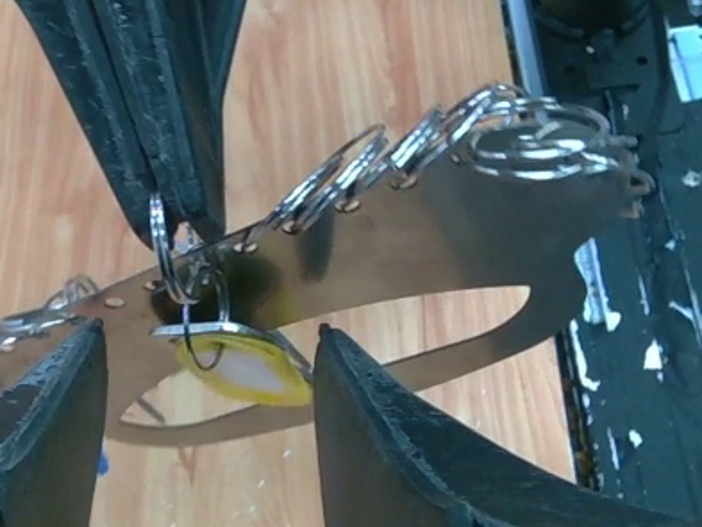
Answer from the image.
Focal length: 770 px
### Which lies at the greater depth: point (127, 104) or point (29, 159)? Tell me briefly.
Point (29, 159), by depth.

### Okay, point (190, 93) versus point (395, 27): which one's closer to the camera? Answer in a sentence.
Point (190, 93) sits closer.

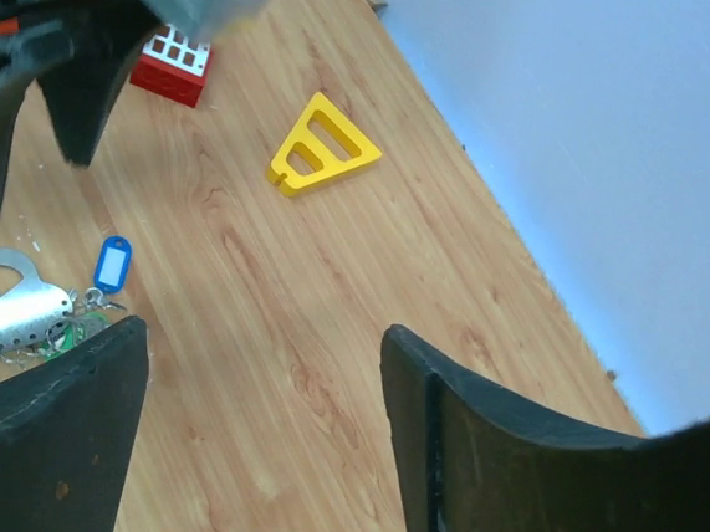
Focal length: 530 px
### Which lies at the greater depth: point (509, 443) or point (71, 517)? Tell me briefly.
Point (71, 517), by depth.

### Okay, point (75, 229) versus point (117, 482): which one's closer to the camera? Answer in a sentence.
Point (117, 482) sits closer.

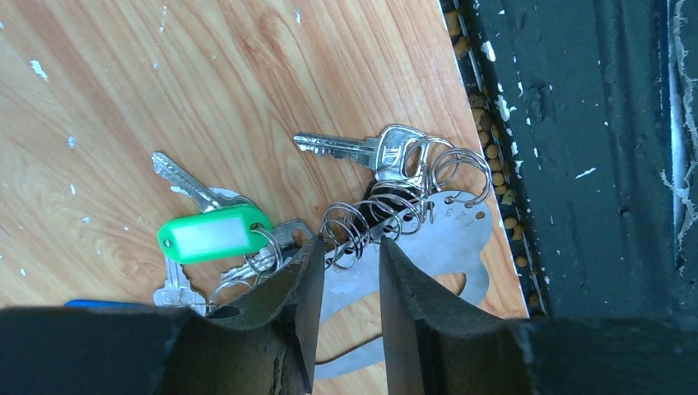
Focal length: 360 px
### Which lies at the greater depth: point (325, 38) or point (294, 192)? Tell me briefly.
Point (294, 192), by depth.

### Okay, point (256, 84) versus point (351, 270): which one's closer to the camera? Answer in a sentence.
Point (256, 84) sits closer.

